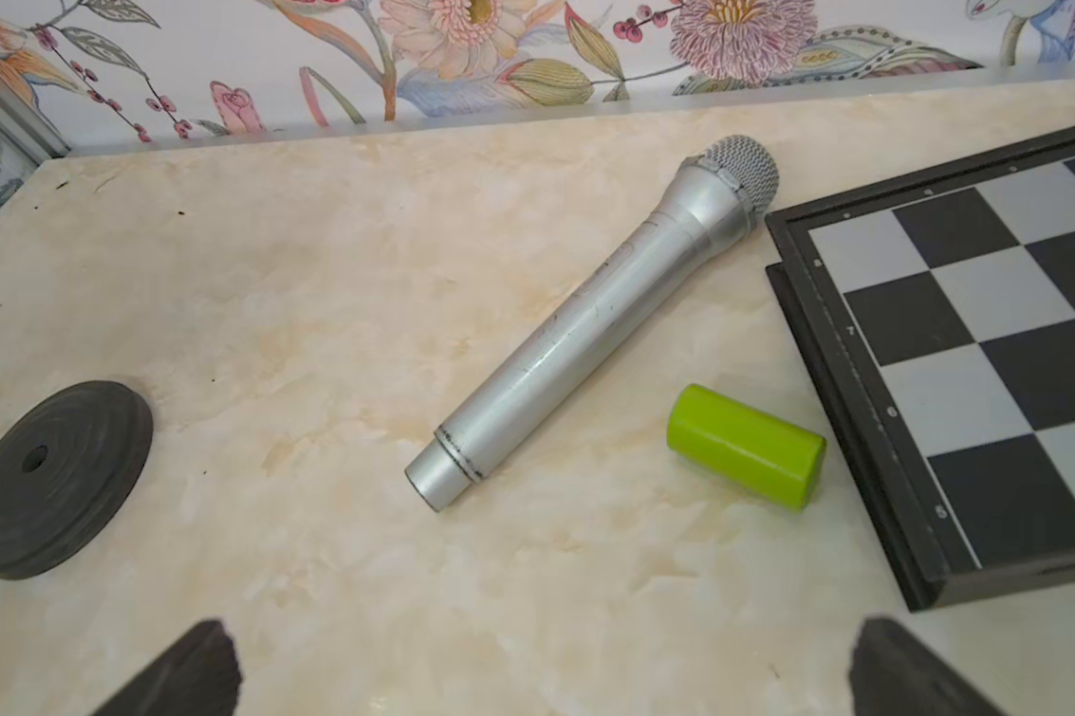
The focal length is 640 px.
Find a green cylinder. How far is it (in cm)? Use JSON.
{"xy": [747, 445], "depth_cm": 25.5}
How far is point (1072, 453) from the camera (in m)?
0.213
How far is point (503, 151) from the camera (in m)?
0.456
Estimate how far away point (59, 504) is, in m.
0.350
